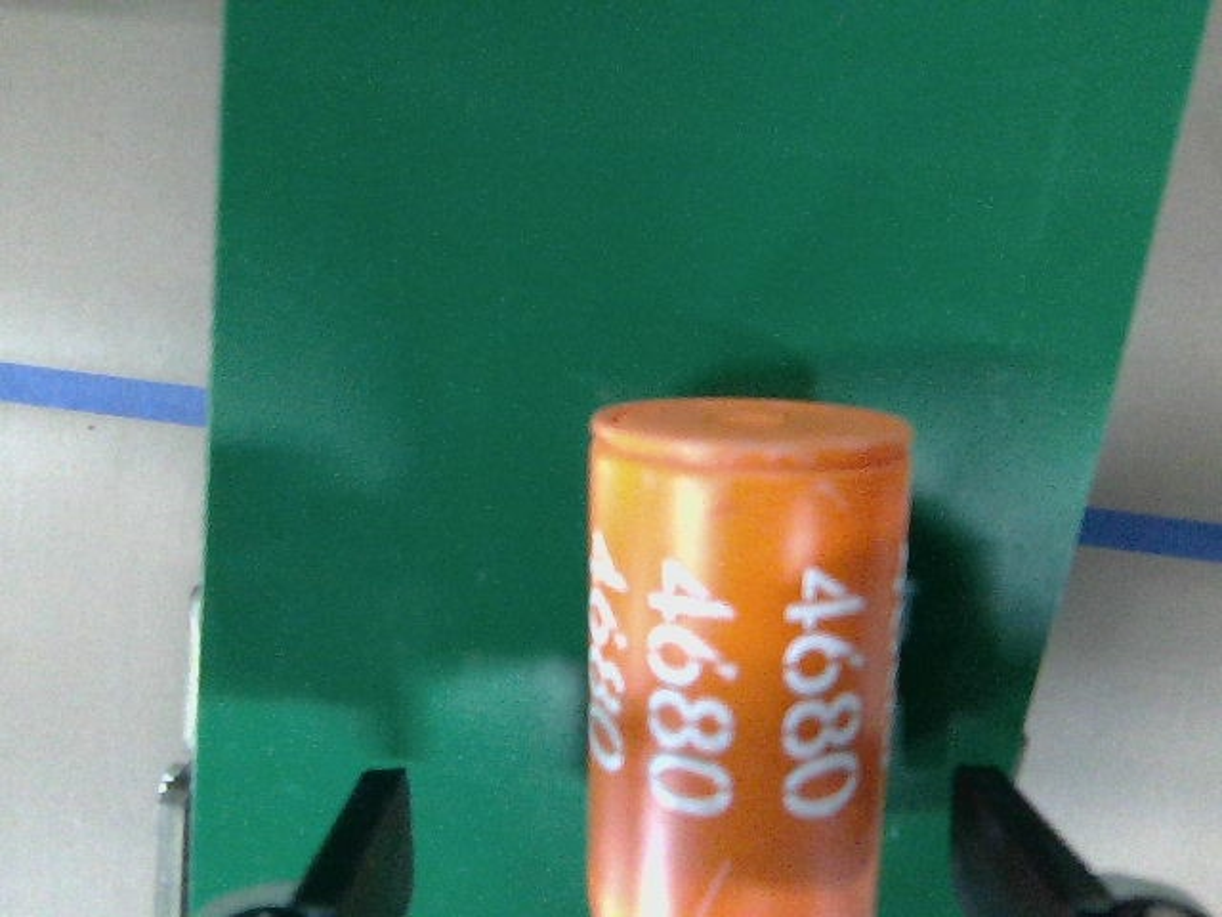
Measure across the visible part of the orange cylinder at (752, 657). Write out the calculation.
Actual size ≈ 4.4 cm
Edge pixels: (589, 657), (896, 657)
Size in pixels = 896 - 589 = 307 px
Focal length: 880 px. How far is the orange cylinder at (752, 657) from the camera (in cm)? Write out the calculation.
Distance from the camera = focal length * actual size / size in pixels = 880 * 4.4 / 307 = 12.6 cm
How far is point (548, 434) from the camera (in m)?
0.149
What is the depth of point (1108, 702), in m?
0.235
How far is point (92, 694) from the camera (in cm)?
23.9
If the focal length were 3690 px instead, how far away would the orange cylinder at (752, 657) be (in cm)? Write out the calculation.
Distance from the camera = focal length * actual size / size in pixels = 3690 * 4.4 / 307 = 52.9 cm
